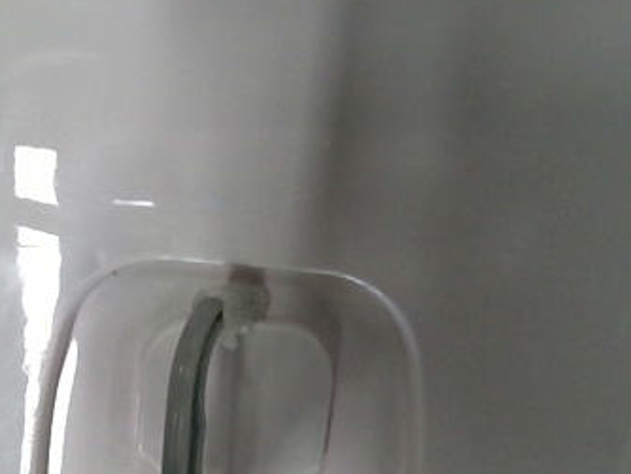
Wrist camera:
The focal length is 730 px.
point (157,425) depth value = 18.0 centimetres
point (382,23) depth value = 17.7 centimetres
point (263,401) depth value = 18.3 centimetres
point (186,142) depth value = 17.4 centimetres
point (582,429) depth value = 19.3 centimetres
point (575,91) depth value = 18.4 centimetres
